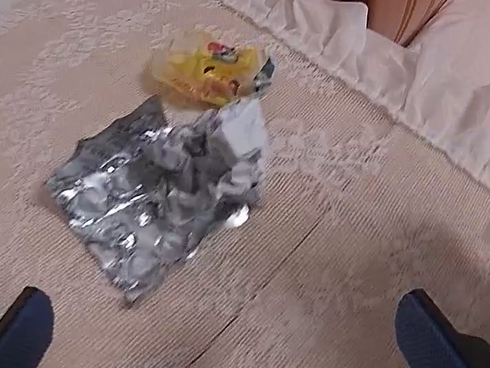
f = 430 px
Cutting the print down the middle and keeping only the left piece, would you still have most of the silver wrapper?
yes
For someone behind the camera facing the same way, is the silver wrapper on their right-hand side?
no
